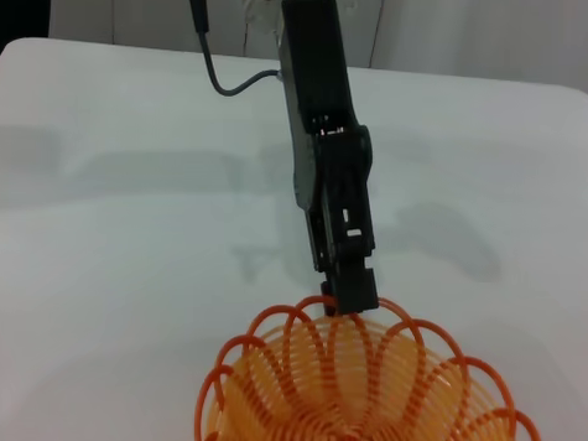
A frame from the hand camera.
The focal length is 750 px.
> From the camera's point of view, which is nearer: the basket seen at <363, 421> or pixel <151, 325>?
basket seen at <363, 421>
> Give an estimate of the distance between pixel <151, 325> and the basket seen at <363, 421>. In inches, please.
5.2
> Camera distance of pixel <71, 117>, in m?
0.592
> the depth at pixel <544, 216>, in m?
0.567
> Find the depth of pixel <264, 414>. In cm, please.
32.0
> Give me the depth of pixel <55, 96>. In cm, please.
62.0
